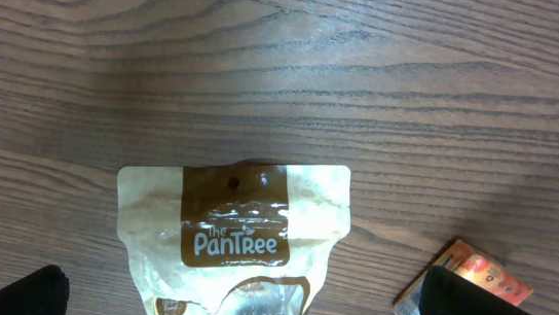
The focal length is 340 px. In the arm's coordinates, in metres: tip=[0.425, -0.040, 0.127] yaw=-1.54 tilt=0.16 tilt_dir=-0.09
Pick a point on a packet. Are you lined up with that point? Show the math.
Packet: pixel (461, 258)
Where the gripper would land: (233, 158)
Offset right in the picture ≈ 0.160 m
Offset up in the picture ≈ -0.067 m
Picture right, in the arm's axes = (cos(yaw), sin(yaw)) = (cos(-1.54), sin(-1.54)) = (0.031, -1.000)
Picture up, in the arm's axes = (-sin(yaw), cos(yaw)) = (1.000, 0.031)
Move = offset right × picture right + offset up × picture up = 0.160 × (0.031, -1.000) + (-0.067) × (1.000, 0.031) = (-0.062, -0.162) m
New position = tip + move = (0.425, -0.040) + (-0.062, -0.162) = (0.363, -0.202) m
Distance to move = √((-0.062)² + (-0.162)²) = 0.173 m
Lined up (within 0.02 m)? 0.173 ≥ 0.02, so no
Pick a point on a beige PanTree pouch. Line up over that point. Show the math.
Beige PanTree pouch: pixel (231, 229)
Where the gripper would land: (233, 158)
Offset right in the picture ≈ -0.001 m
Offset up in the picture ≈ -0.040 m
Picture right, in the arm's axes = (cos(yaw), sin(yaw)) = (cos(-1.54), sin(-1.54)) = (0.031, -1.000)
Picture up, in the arm's axes = (-sin(yaw), cos(yaw)) = (1.000, 0.031)
Move = offset right × picture right + offset up × picture up = -0.001 × (0.031, -1.000) + (-0.040) × (1.000, 0.031) = (-0.040, 0.000) m
New position = tip + move = (0.425, -0.040) + (-0.040, 0.000) = (0.385, -0.040) m
Distance to move = √((-0.040)² + 0.000²) = 0.040 m
Lined up before moving (within 0.02 m)? 0.040 ≥ 0.02, so no
